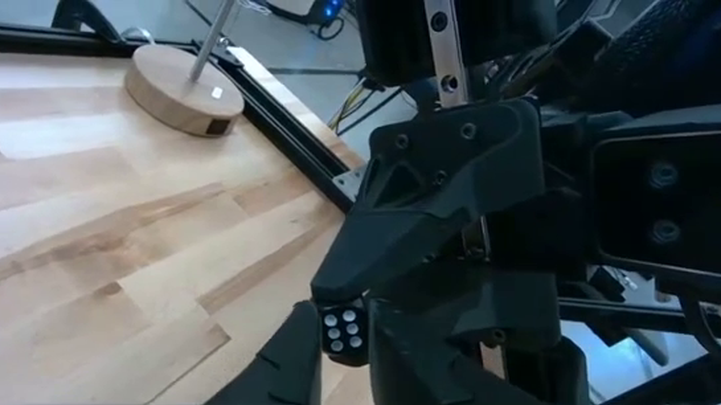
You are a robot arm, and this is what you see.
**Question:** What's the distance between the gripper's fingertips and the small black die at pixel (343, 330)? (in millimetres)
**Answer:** roughly 4mm

